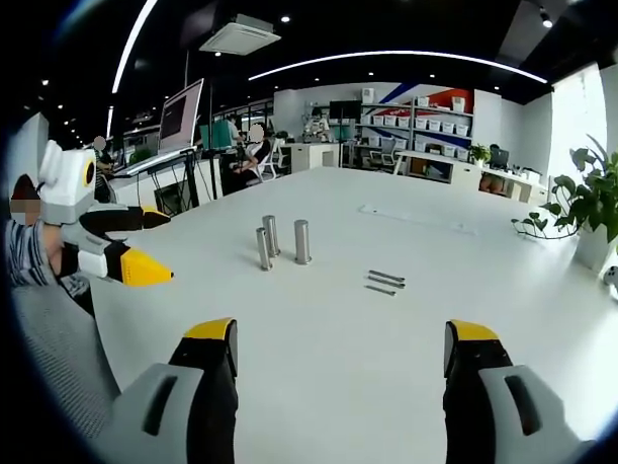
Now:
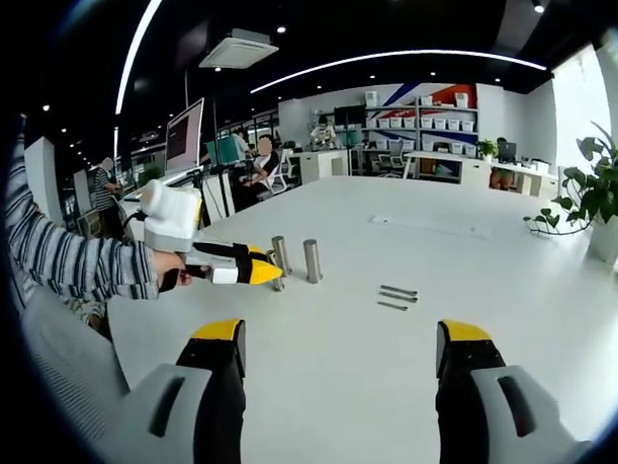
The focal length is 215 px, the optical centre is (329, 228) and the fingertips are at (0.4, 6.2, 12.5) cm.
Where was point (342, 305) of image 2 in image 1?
[330, 287]
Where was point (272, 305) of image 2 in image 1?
[260, 285]
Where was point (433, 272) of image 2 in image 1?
[421, 261]
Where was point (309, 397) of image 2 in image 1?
[296, 379]
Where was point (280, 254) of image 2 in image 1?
[270, 234]
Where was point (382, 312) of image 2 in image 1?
[370, 296]
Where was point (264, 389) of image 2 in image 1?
[253, 373]
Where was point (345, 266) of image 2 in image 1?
[334, 251]
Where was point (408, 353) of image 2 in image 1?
[396, 336]
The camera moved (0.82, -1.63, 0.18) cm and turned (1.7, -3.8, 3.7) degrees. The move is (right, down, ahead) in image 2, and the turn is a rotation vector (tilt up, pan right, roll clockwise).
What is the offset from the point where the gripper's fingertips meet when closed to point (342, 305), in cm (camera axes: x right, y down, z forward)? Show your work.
In image 1: (330, 287)
Lens distortion: too large to triangulate
Depth ≈ 26.7 cm
Right of the camera ≈ 1.6 cm
Down from the camera ≈ 10.0 cm
From the fingertips = (right, down, depth) − fingertips = (1.6, 10.0, 26.7) − (0.4, 6.2, 12.5) = (1.2, 3.8, 14.2) cm
Between the fingers? no
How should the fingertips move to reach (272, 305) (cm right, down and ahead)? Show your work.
In image 1: (260, 285)
Lens distortion: too large to triangulate
Depth ≈ 27.3 cm
Right of the camera ≈ -7.8 cm
Down from the camera ≈ 10.5 cm
From the fingertips = (right, down, depth) − fingertips = (-7.8, 10.5, 27.3) − (0.4, 6.2, 12.5) = (-8.2, 4.3, 14.8) cm
Between the fingers? no
